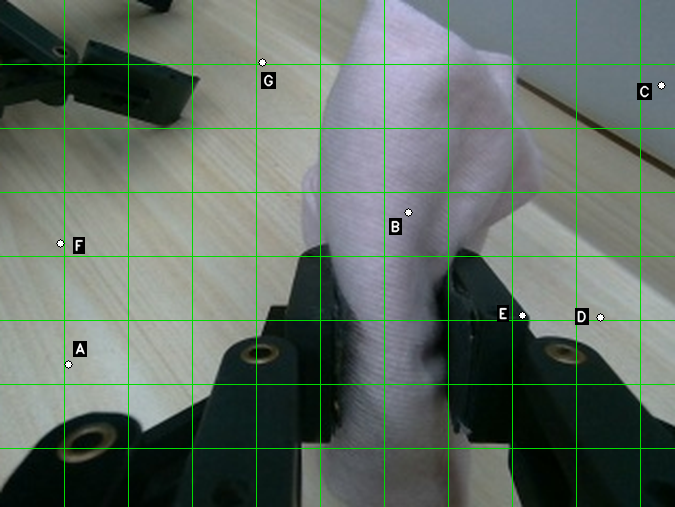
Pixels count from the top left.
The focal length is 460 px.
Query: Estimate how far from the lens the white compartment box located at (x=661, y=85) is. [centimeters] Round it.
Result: 14cm.
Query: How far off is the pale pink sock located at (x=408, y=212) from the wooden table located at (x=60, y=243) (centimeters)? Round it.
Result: 15cm.
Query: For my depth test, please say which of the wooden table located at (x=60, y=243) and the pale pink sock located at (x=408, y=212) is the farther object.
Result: The wooden table.
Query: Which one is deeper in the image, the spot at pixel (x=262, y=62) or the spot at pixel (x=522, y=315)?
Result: The spot at pixel (x=262, y=62).
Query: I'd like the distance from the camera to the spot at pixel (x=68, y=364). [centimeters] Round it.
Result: 15cm.
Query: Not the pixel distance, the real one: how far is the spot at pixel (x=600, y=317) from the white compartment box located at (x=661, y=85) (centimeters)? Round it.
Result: 8cm.
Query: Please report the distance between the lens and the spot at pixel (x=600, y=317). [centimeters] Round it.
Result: 14cm.
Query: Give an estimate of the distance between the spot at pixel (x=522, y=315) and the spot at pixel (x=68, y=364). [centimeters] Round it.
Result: 14cm.
